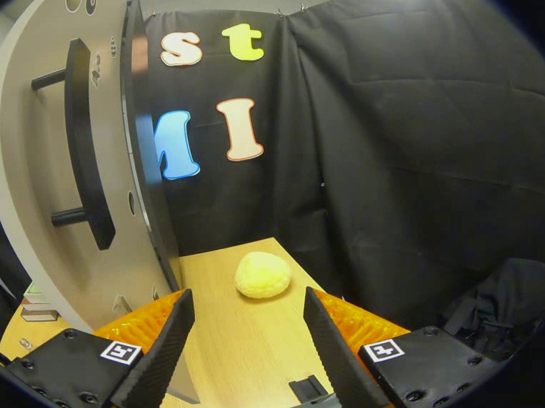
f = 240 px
**the depth at the point at x=290, y=251?**
109.6 centimeters

**Depth estimate for the point at x=291, y=158, please.**
98.2 centimeters

**Depth reading at the point at x=391, y=283?**
78.2 centimeters

**How far away does the point at x=251, y=332 sit from the point where this was shot?**
50.3 centimeters

